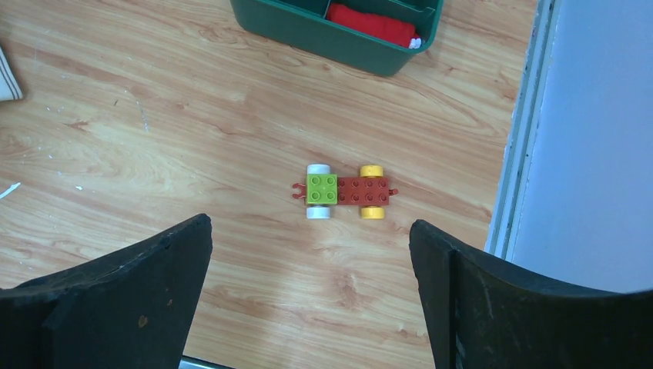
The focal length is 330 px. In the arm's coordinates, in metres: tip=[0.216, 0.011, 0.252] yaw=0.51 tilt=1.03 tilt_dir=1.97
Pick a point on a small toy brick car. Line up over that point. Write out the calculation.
Small toy brick car: at (363, 191)
Spot straight below the gripper: (286, 227)
Offset right in the image ≈ 0.085 m
Offset up in the image ≈ 0.039 m
Image right, in the arm's axes = (cos(yaw), sin(yaw)) = (cos(0.51), sin(0.51)) = (0.873, 0.488)
Image up, in the arm's axes = (-sin(yaw), cos(yaw)) = (-0.488, 0.873)
Move = offset right × image right + offset up × image up = 0.085 × (0.873, 0.488) + 0.039 × (-0.488, 0.873) = (0.055, 0.076) m
New position = tip + move = (0.216, 0.011) + (0.055, 0.076) = (0.271, 0.087) m
Distance to move = √(0.055² + 0.076²) = 0.094 m
Lined up before moving (within 0.02 m)? 0.094 ≥ 0.02, so no
